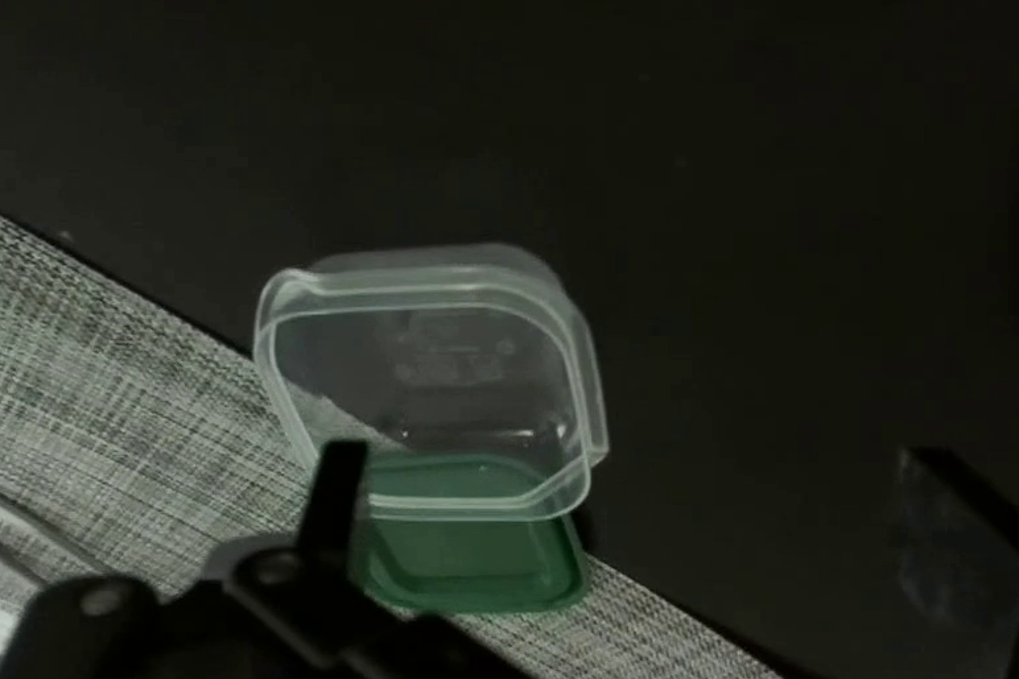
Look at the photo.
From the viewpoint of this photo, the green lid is 366 millimetres away.
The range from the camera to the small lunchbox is 292 millimetres.
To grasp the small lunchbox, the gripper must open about 106 millimetres.
